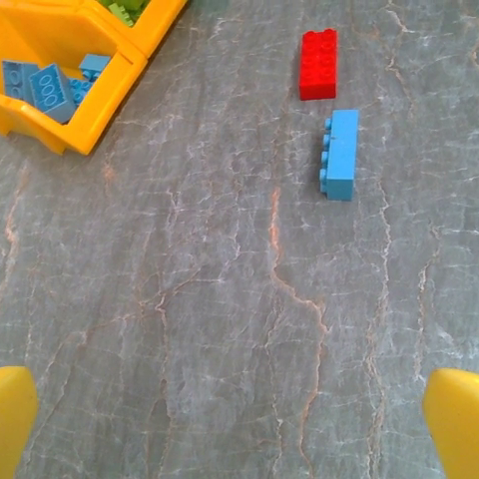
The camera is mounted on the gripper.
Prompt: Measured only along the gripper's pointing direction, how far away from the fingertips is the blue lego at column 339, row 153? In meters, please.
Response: ~0.222 m

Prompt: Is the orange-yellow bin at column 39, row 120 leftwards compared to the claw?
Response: yes

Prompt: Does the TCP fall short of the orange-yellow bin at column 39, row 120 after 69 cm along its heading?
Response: no

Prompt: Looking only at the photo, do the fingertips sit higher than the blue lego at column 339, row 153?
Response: no

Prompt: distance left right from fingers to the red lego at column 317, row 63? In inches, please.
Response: 3.1 in right

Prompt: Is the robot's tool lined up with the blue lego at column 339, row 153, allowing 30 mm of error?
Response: no

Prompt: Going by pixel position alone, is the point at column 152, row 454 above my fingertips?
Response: no

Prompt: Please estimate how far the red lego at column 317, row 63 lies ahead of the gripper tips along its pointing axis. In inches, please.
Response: ~12.4 in

